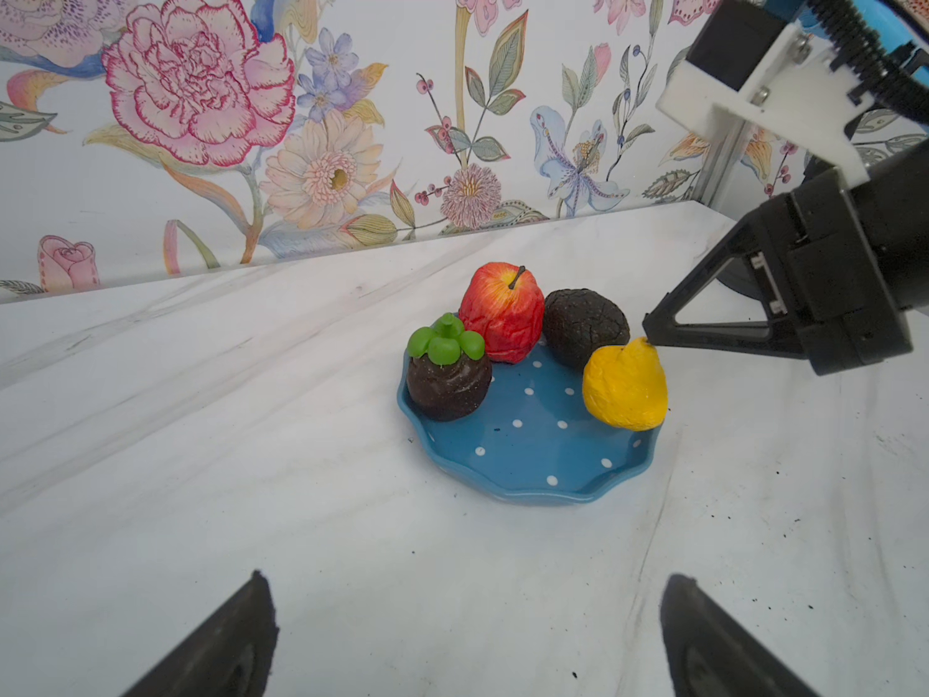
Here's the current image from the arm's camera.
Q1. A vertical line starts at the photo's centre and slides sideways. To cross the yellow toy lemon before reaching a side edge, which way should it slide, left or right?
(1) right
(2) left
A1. 1

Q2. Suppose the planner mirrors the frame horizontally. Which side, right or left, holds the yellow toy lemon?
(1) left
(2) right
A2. 1

